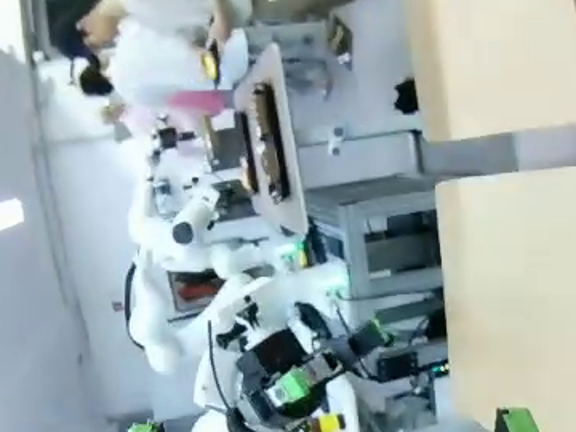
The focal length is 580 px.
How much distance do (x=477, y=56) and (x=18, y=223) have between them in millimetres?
4680

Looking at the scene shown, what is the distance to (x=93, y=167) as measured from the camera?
558.7 centimetres

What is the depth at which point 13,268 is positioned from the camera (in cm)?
409.4

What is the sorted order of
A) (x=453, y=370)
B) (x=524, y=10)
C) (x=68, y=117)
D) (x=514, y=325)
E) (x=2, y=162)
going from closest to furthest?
(x=524, y=10), (x=514, y=325), (x=453, y=370), (x=2, y=162), (x=68, y=117)

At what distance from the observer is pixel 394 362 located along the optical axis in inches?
79.47

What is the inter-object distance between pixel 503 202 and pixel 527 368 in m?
0.143

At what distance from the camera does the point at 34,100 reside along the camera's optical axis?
5502 mm

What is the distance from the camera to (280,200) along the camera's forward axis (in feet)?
6.673

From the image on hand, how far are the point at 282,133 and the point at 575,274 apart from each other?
1486mm

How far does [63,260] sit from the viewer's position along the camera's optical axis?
5.541 metres

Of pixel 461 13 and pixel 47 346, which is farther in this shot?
pixel 47 346

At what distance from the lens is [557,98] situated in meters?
0.386

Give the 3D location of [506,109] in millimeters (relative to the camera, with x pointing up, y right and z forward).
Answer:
(88, 174, 442)

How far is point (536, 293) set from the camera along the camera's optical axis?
0.439 meters

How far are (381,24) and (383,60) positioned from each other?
19.4cm

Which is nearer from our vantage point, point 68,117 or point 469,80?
point 469,80

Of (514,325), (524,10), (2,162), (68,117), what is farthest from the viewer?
(68,117)

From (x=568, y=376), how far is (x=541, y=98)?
8.54 inches

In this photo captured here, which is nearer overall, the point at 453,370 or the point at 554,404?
the point at 554,404

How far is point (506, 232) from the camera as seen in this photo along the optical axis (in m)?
0.466

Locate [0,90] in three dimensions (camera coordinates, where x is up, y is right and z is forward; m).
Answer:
(1.138, -2.471, 4.566)

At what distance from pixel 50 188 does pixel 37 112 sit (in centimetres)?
79.0

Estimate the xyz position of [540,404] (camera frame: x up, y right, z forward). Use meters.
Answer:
(-0.155, 0.214, 0.443)
